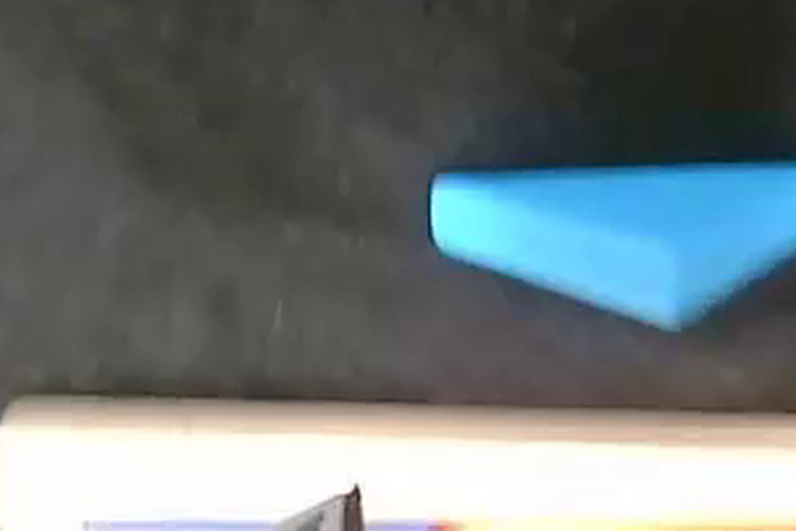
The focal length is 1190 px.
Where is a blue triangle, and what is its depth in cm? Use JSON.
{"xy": [637, 235], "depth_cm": 13.0}
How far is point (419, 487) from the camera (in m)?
0.156
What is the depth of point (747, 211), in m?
0.134
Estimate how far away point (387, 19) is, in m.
0.128
